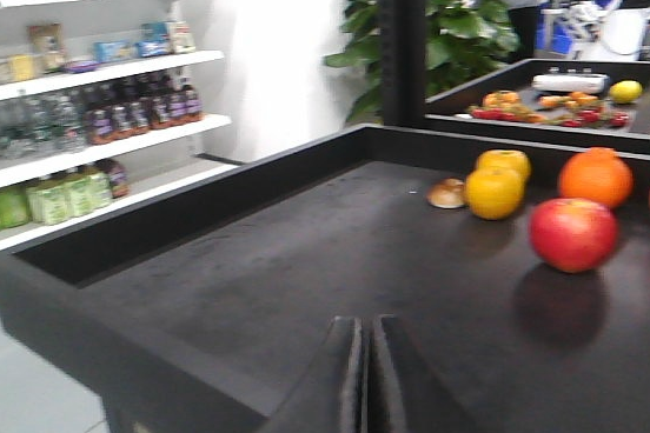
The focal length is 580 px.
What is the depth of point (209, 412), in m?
0.472
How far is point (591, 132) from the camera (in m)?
1.026
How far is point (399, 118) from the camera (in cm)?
117.9
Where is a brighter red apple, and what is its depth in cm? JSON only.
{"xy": [572, 232], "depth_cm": 67.6}
